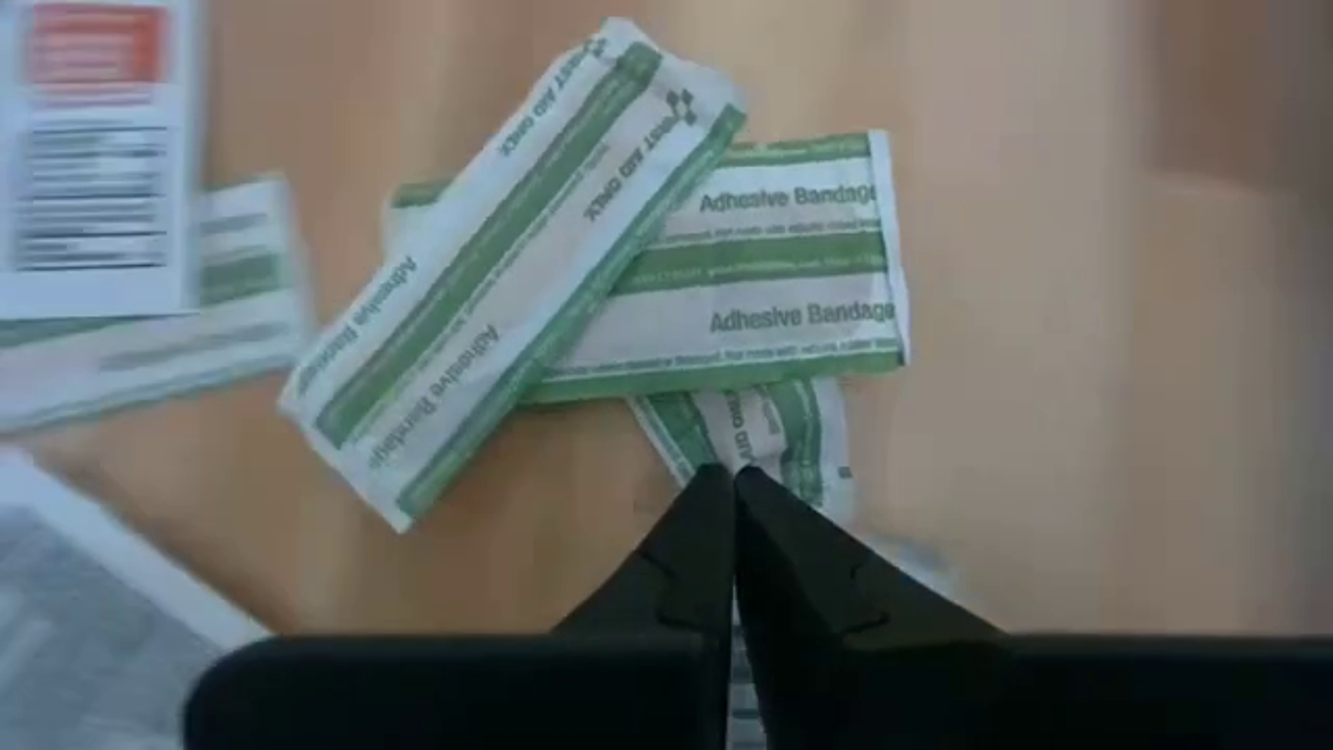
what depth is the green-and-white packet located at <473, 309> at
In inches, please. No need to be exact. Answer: 4 in.
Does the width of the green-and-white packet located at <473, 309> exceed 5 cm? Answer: No.
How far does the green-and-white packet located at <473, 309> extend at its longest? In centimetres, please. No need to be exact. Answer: 9 cm.
